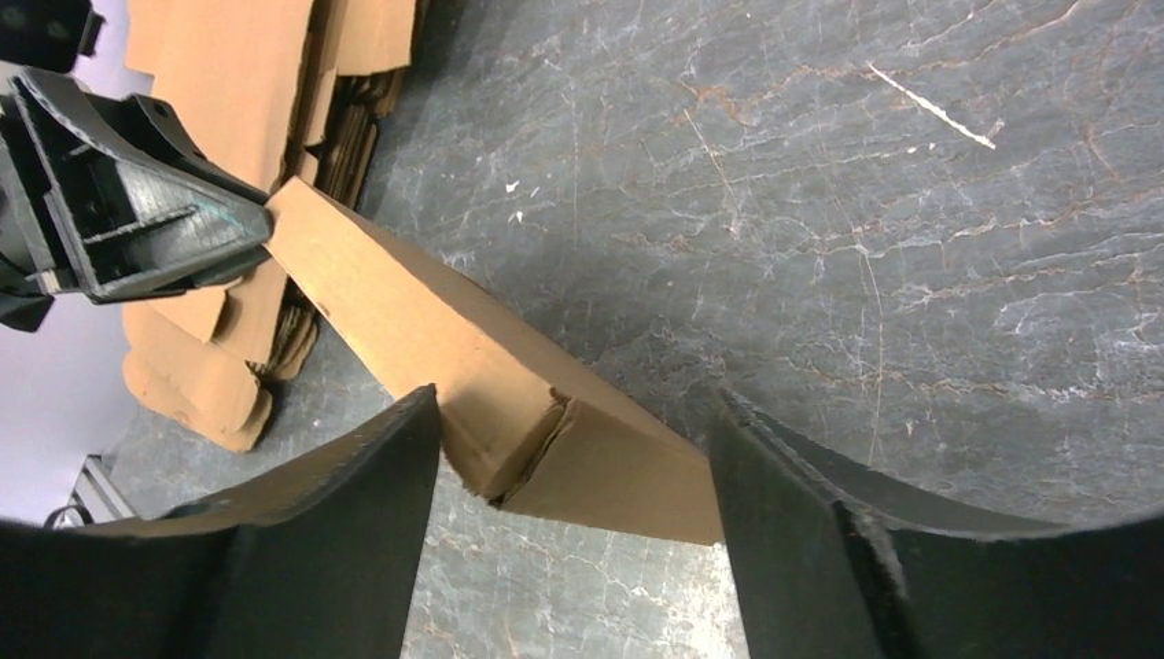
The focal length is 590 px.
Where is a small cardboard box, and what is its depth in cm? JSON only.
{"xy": [559, 449], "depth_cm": 13.9}
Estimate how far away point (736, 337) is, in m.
0.26
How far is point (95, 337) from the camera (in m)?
0.69
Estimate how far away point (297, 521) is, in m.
0.07
